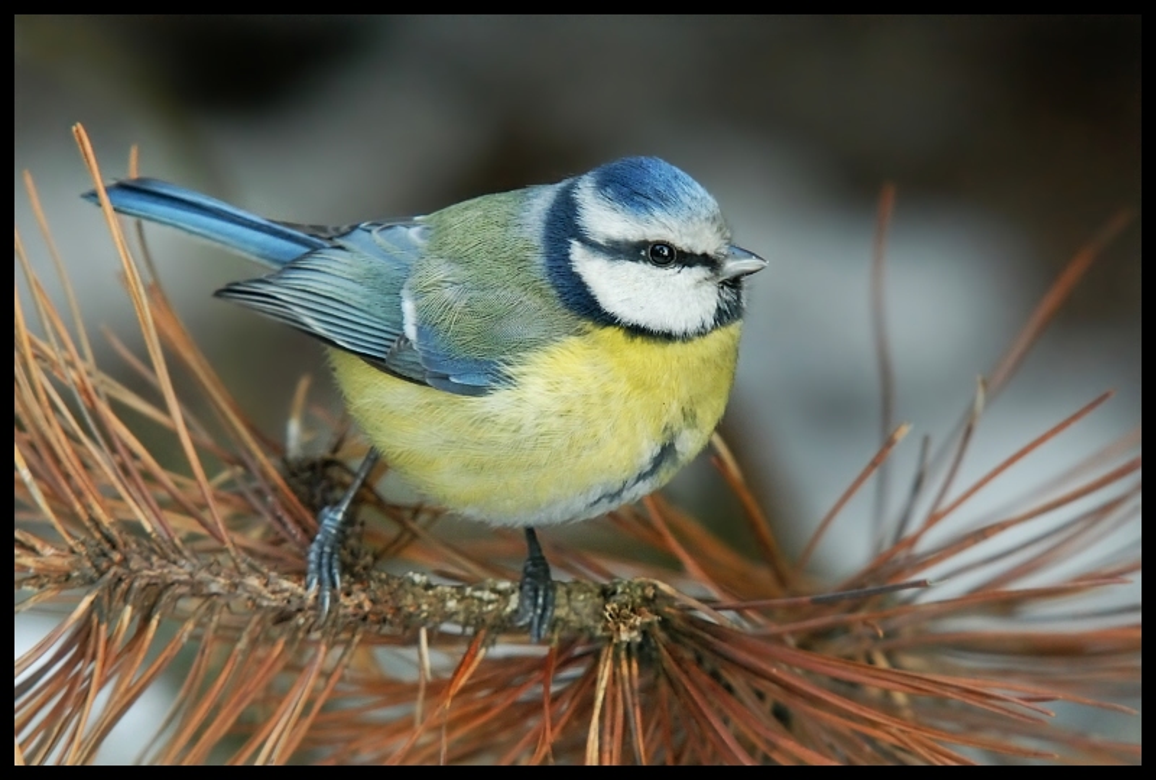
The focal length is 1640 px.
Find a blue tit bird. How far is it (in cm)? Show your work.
Location: (507, 343)
Edge pixels: (91, 198), (733, 371)
Size in pixels = sqrt((733 - 91)^2 + (371 - 198)^2) = 665 px
Real size ≈ 10.2 cm
Distance from the camera = focal length * real size / size in pixels = 1640 * 10.2 / 665 = 25.2 cm
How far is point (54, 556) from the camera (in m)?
0.21
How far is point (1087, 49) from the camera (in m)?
0.34
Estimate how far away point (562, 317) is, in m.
0.25
